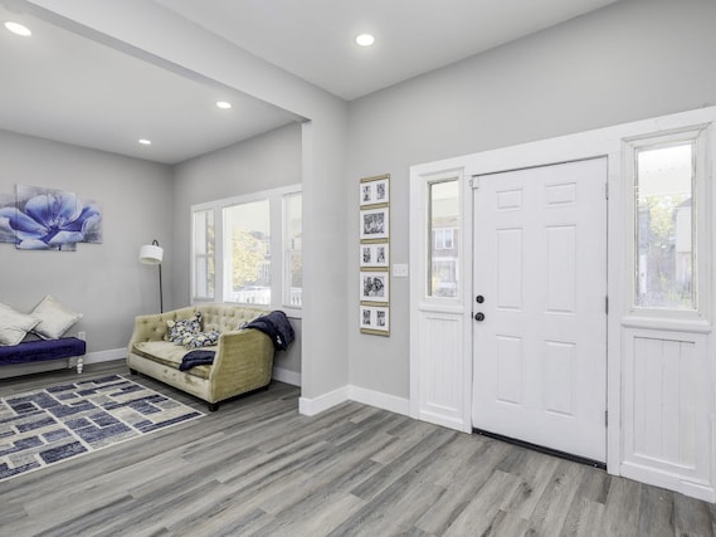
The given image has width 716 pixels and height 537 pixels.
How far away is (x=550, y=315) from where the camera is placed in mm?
2741

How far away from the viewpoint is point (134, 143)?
5342 millimetres

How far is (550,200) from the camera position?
2.73 meters

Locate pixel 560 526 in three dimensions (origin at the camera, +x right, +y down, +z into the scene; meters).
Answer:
(1.06, 1.35, 2.00)

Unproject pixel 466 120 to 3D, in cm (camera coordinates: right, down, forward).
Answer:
(88, -121, 313)

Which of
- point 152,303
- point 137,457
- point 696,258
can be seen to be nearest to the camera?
point 696,258

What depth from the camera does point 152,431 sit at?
3238 mm

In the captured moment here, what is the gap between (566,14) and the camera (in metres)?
2.58

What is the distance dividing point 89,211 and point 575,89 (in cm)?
608

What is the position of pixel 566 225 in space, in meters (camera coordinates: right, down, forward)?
(1.46, -0.30, 2.67)

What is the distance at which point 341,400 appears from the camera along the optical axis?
3.83 meters

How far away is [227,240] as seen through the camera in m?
5.48

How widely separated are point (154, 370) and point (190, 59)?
11.1 ft

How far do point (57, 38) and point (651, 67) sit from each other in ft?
13.3

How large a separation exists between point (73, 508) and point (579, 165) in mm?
3776

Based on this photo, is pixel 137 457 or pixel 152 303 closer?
pixel 137 457

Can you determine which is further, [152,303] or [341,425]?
[152,303]

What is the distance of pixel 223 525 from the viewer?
2.04 metres

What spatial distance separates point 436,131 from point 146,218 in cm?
497

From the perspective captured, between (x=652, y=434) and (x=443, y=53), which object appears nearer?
(x=652, y=434)

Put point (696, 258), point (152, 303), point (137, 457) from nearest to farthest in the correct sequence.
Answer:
point (696, 258)
point (137, 457)
point (152, 303)

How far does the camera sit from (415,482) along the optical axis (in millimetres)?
2429

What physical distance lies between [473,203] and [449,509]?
2144 millimetres
